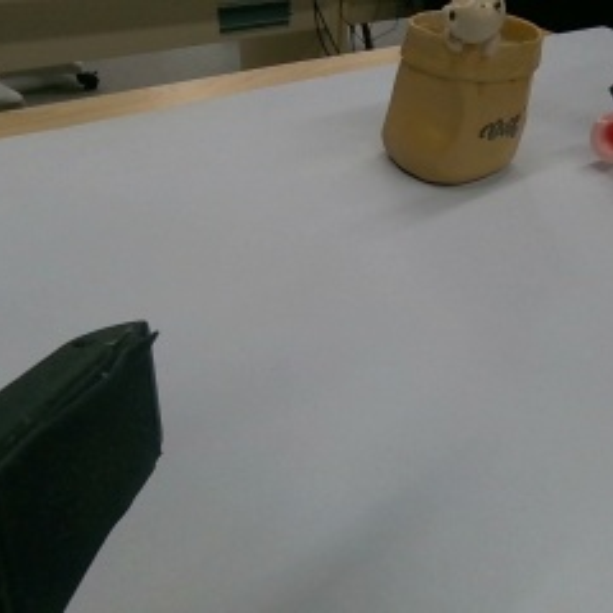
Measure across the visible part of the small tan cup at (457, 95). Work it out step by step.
True size ≈ 7.5 cm
Endpoints: (396, 81), (526, 112)
Size in pixels = √((526 − 396)² + (112 − 81)²) = 134 px
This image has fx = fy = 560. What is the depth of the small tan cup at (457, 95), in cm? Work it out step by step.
Distance = focal length × true size / size in pixels = 560 × 7.5 / 134 = 31.3 cm
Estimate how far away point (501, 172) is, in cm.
34.2
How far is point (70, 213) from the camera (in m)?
0.272
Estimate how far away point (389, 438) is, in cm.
18.5
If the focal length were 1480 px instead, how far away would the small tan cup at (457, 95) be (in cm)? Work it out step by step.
Distance = focal length × true size / size in pixels = 1480 × 7.5 / 134 = 82.8 cm
